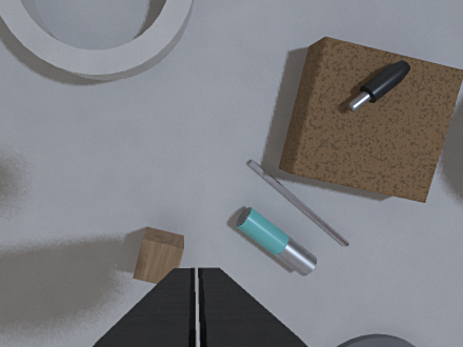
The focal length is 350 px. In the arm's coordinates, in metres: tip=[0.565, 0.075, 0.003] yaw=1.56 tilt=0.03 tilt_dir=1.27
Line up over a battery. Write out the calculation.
Battery: pixel (276, 242)
Spot straight below the gripper: (190, 220)
Error right in the image ≈ 0.047 m
Error up in the image ≈ -0.010 m
Image right, in the arm's axes = (cos(yaw), sin(yaw)) = (cos(1.56), sin(1.56)) = (0.011, 1.000)
Image up, in the arm's axes = (-sin(yaw), cos(yaw)) = (-1.000, 0.011)
Move = error right × image right + error up × image up = 0.047 × (0.011, 1.000) + (-0.010) × (-1.000, 0.011) = (0.011, 0.047) m
Goal = tip + move = (0.565, 0.075) + (0.011, 0.047) = (0.576, 0.122) m
Distance to move = √(0.011² + 0.047²) = 0.048 m
Already lined up (within 0.02 m)? 0.048 ≥ 0.02, so no
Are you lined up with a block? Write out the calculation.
Block: pixel (158, 254)
Spot straight below the gripper: (190, 220)
Error right in the image ≈ -0.019 m
Error up in the image ≈ -0.012 m
Image right, in the arm's axes = (cos(yaw), sin(yaw)) = (cos(1.56), sin(1.56)) = (0.011, 1.000)
Image up, in the arm's axes = (-sin(yaw), cos(yaw)) = (-1.000, 0.011)
Move = error right × image right + error up × image up = -0.019 × (0.011, 1.000) + (-0.012) × (-1.000, 0.011) = (0.012, -0.019) m
Goal = tip + move = (0.565, 0.075) + (0.012, -0.019) = (0.577, 0.056) m
Distance to move = √(0.012² + (-0.019)²) = 0.022 m
Lined up (within 0.02 m)? 0.022 ≥ 0.02, so no
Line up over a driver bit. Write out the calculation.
Driver bit: pixel (298, 203)
Spot straight below the gripper: (190, 220)
Error right in the image ≈ 0.063 m
Error up in the image ≈ 0.010 m
Image right, in the arm's axes = (cos(yaw), sin(yaw)) = (cos(1.56), sin(1.56)) = (0.011, 1.000)
Image up, in the arm's axes = (-sin(yaw), cos(yaw)) = (-1.000, 0.011)
Move = error right × image right + error up × image up = 0.063 × (0.011, 1.000) + 0.010 × (-1.000, 0.011) = (-0.009, 0.063) m
Goal = tip + move = (0.565, 0.075) + (-0.009, 0.063) = (0.556, 0.138) m
Distance to move = √((-0.009)² + 0.063²) = 0.064 m
Already lined up (within 0.02 m)? 0.064 ≥ 0.02, so no
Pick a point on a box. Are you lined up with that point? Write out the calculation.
Box: pixel (373, 133)
Spot straight below the gripper: (190, 220)
Error right in the image ≈ 0.094 m
Error up in the image ≈ 0.051 m
Image right, in the arm's axes = (cos(yaw), sin(yaw)) = (cos(1.56), sin(1.56)) = (0.011, 1.000)
Image up, in the arm's axes = (-sin(yaw), cos(yaw)) = (-1.000, 0.011)
Move = error right × image right + error up × image up = 0.094 × (0.011, 1.000) + 0.051 × (-1.000, 0.011) = (-0.050, 0.095) m
Goal = tip + move = (0.565, 0.075) + (-0.050, 0.095) = (0.515, 0.170) m
Distance to move = √((-0.050)² + 0.095²) = 0.107 m
Lined up (within 0.02 m)? 0.107 ≥ 0.02, so no
